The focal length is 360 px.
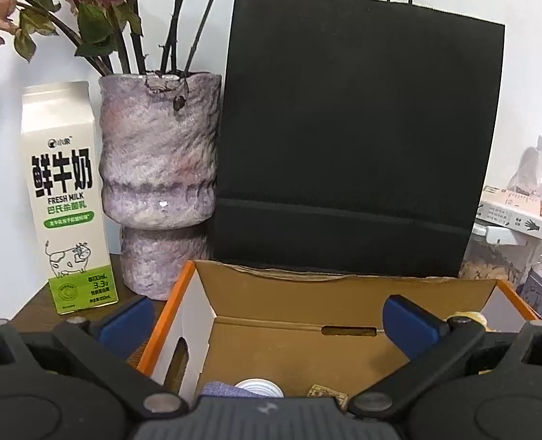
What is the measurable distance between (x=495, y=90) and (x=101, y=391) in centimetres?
34.6

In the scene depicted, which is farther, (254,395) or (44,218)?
(44,218)

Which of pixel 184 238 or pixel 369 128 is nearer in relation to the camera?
pixel 369 128

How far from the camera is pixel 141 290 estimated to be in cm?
38.2

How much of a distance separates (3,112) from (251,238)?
1.468 ft

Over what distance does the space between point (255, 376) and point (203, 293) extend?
3.73 inches

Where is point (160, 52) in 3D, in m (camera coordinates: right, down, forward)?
(-0.137, -0.206, 0.395)

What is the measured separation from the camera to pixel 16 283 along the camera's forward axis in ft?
1.814

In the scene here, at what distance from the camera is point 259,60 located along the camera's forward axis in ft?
0.958

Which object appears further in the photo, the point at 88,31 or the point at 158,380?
the point at 88,31

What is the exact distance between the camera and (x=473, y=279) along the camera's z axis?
1.093ft

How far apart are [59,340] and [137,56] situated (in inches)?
11.29

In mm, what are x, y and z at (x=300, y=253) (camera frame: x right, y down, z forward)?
(29, 33, 349)

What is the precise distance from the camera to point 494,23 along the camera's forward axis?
241mm

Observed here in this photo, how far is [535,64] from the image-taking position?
35.3 cm

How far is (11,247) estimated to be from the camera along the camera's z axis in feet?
1.708

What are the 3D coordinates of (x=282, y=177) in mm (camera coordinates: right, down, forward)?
(11, -39, 327)

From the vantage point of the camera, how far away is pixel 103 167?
32.4 cm

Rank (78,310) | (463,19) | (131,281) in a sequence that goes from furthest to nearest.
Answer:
(131,281) → (78,310) → (463,19)

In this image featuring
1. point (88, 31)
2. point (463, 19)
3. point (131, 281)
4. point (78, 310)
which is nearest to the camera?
point (463, 19)

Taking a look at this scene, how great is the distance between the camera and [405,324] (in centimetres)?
11.7

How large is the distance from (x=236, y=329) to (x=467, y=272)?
0.260 meters

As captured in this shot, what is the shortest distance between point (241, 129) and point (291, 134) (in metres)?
0.045
